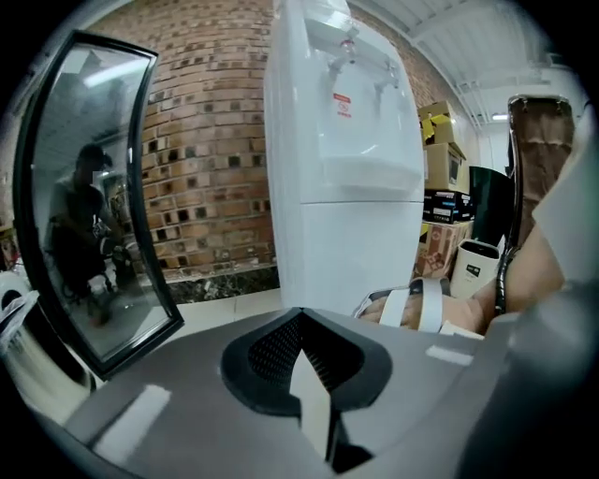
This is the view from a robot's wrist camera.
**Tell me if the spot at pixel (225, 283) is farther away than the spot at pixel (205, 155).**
yes

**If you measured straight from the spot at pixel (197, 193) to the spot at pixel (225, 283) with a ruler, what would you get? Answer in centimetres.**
38.6

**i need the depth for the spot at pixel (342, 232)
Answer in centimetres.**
19.0

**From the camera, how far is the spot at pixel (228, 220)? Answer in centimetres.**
51.8

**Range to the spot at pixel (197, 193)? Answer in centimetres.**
45.4

